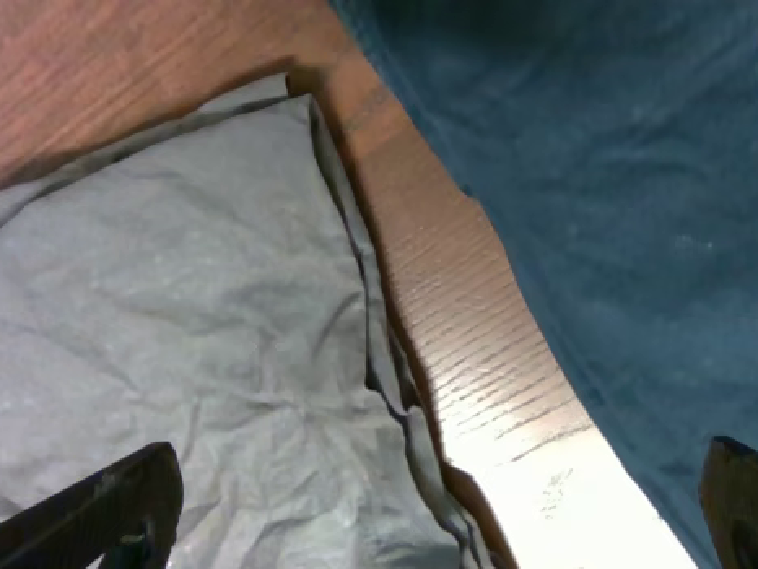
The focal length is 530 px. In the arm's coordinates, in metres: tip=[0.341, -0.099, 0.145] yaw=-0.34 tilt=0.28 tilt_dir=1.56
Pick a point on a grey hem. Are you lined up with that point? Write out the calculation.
Grey hem: at (134, 325)
Where the gripper would land: (468, 310)
Gap right in the picture ≈ -0.172 m
Gap up in the picture ≈ -0.013 m
Picture right, in the arm's axes = (cos(yaw), sin(yaw)) = (cos(-0.34), sin(-0.34)) = (0.943, -0.333)
Picture up, in the arm's axes = (-sin(yaw), cos(yaw)) = (0.333, 0.943)
Move = gap right × picture right + gap up × picture up = -0.172 × (0.943, -0.333) + (-0.013) × (0.333, 0.943) = (-0.167, 0.045) m
New position = tip + move = (0.341, -0.099) + (-0.167, 0.045) = (0.174, -0.054) m
Distance to move = √((-0.167)² + 0.045²) = 0.173 m
Lined up (within 0.02 m)? 0.173 ≥ 0.02, so no
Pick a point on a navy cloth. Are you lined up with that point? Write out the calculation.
Navy cloth: at (701, 212)
Where the gripper would land: (468, 310)
Gap right in the picture ≈ 0.099 m
Gap up in the picture ≈ 0.048 m
Picture right, in the arm's axes = (cos(yaw), sin(yaw)) = (cos(-0.34), sin(-0.34)) = (0.943, -0.333)
Picture up, in the arm's axes = (-sin(yaw), cos(yaw)) = (0.333, 0.943)
Move = gap right × picture right + gap up × picture up = 0.099 × (0.943, -0.333) + 0.048 × (0.333, 0.943) = (0.109, 0.012) m
New position = tip + move = (0.341, -0.099) + (0.109, 0.012) = (0.450, -0.087) m
Distance to move = √(0.109² + 0.012²) = 0.110 m
Lined up (within 0.02 m)? 0.110 ≥ 0.02, so no
